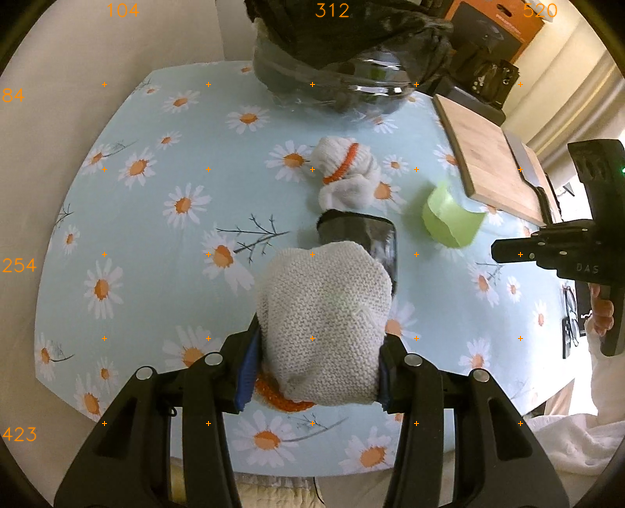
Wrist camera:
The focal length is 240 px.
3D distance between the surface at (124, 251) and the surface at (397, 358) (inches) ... 10.3
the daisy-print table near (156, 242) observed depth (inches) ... 8.2
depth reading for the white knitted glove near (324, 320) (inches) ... 3.4
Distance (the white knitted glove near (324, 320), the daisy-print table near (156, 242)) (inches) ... 8.1
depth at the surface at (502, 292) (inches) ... 9.8
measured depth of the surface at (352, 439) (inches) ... 6.9
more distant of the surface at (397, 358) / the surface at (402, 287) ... surface at (402, 287)
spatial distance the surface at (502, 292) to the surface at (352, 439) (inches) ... 10.4
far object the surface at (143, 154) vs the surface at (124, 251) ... surface at (143, 154)
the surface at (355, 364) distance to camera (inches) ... 3.0
